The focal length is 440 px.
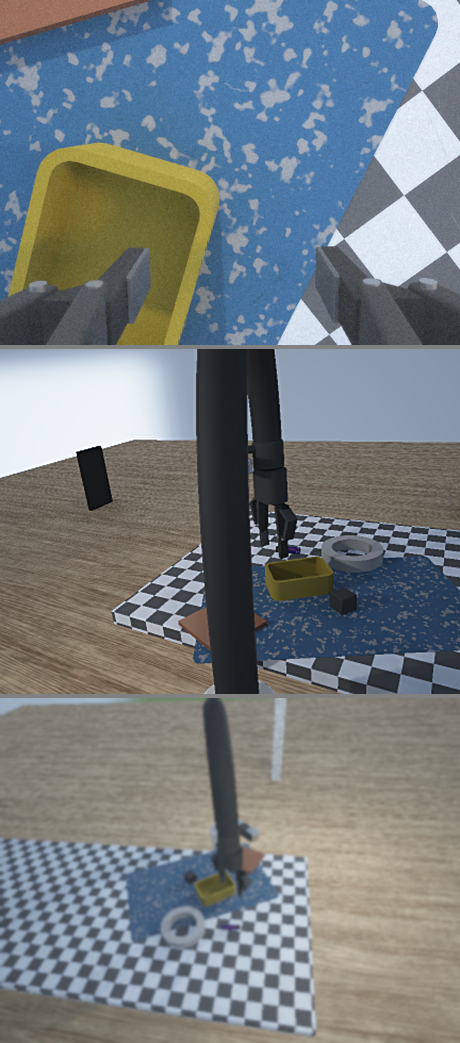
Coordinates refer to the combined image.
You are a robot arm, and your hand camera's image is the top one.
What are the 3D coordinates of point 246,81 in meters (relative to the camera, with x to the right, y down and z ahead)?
(0.007, -0.042, 0.202)

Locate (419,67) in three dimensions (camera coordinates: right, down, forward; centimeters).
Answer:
(8.6, -4.8, 19.8)

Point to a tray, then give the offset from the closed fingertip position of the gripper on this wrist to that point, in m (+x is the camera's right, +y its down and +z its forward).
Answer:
(114, 220), offset (-0.057, -0.011, 0.050)

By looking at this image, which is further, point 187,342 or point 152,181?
point 187,342

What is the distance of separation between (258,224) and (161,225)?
46 mm

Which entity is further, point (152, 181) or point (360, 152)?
point (360, 152)

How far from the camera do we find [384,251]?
0.209 m

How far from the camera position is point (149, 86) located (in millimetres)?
204

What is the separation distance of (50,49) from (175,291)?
130 mm

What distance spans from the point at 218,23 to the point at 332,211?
103mm

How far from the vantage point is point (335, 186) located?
0.206 metres

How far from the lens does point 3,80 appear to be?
0.680 ft

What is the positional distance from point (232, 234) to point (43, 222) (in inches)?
3.33

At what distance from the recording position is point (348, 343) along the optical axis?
0.216 metres

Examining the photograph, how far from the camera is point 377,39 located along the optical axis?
0.197 m

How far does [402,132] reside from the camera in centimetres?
20.2

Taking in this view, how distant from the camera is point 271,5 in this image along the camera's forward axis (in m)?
0.197
